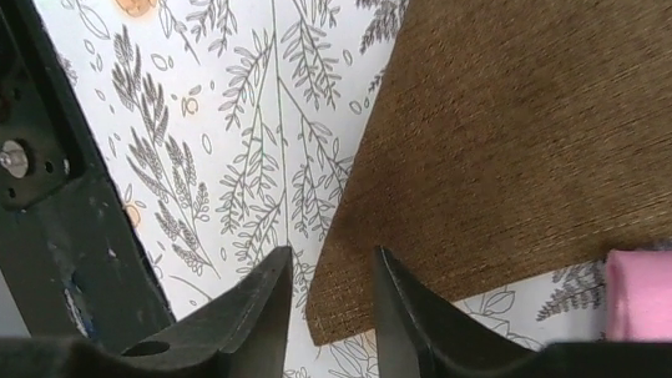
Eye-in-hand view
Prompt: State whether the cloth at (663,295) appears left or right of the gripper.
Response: Right

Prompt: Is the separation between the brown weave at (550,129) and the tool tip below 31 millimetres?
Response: No

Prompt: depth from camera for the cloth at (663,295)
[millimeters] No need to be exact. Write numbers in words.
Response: One hundred twenty millimetres

